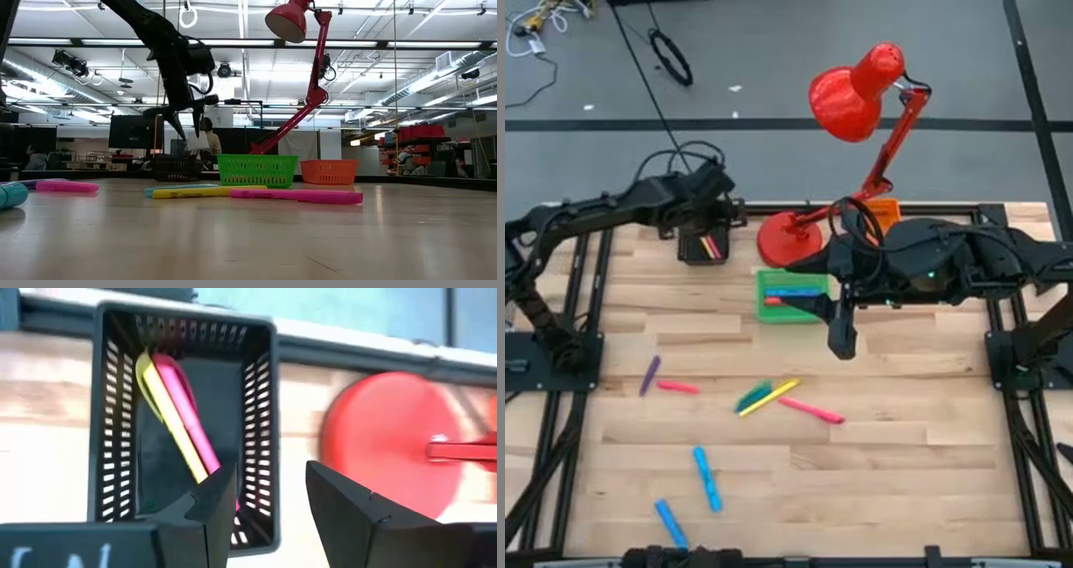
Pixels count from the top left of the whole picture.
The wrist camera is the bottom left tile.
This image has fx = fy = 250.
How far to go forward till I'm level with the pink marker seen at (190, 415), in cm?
8.8 centimeters
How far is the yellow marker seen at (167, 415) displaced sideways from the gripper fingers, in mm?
left 73 millimeters
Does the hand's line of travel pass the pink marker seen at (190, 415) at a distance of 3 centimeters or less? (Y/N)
N
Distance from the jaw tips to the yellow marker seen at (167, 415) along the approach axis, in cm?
8.5 centimeters
